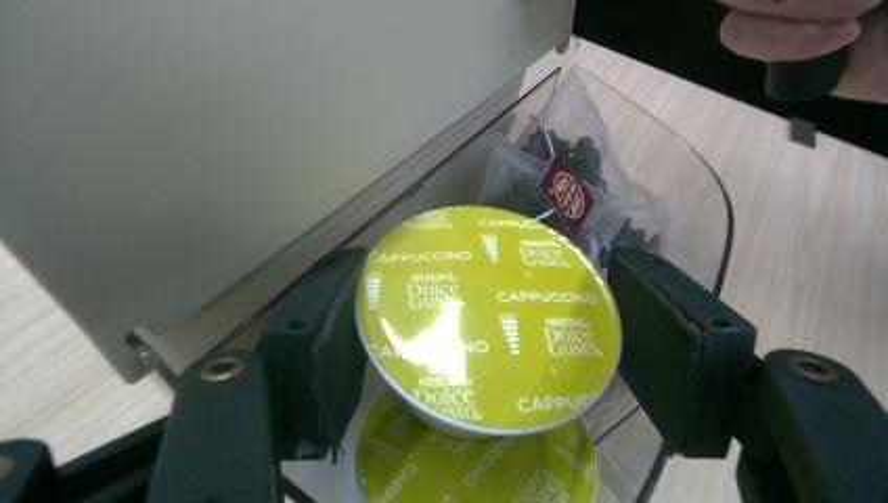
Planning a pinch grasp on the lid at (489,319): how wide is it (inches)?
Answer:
1.8 in
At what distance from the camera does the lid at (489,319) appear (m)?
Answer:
0.079 m
